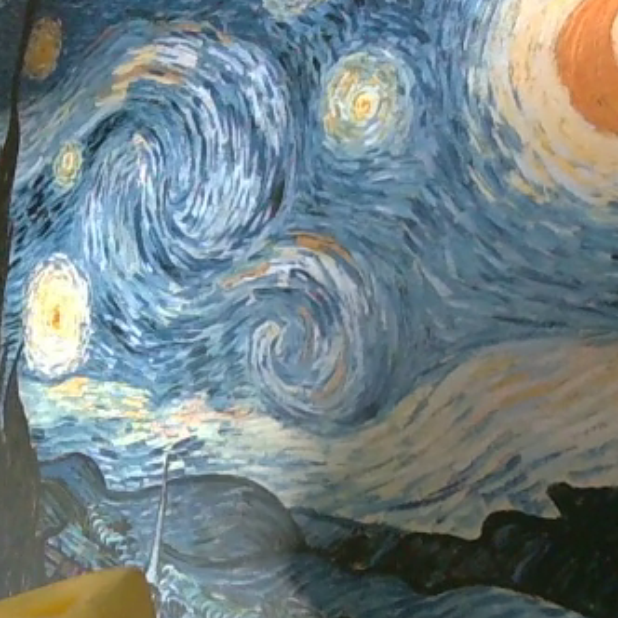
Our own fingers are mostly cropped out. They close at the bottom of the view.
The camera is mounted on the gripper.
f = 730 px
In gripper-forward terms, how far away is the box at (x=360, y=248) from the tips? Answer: 2.3 cm in the pointing direction.
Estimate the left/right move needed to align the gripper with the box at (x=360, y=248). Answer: My estimate is 0.6 cm left.
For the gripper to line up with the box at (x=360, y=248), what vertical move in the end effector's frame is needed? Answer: 3.9 cm up in the tool frame.
